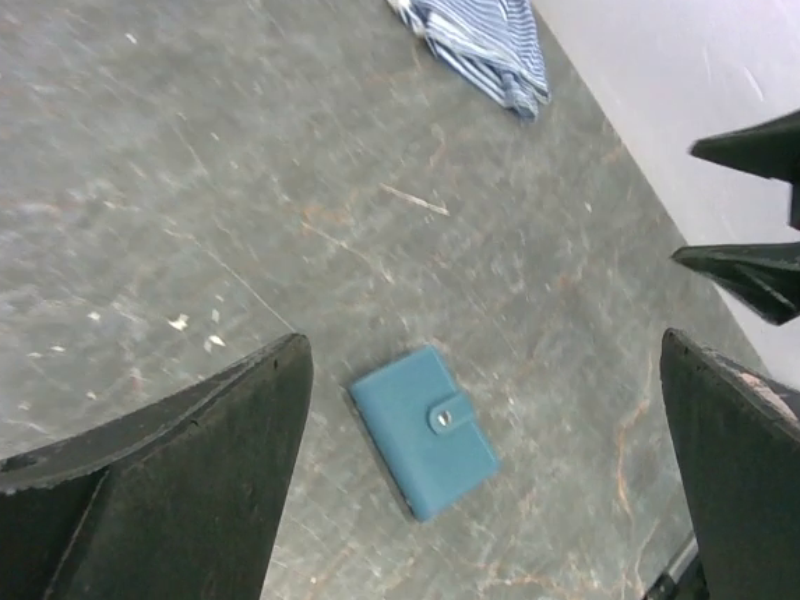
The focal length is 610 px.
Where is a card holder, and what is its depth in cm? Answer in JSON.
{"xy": [425, 430], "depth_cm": 42.5}
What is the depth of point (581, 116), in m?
0.78
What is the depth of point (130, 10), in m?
0.46
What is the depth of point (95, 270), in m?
0.37
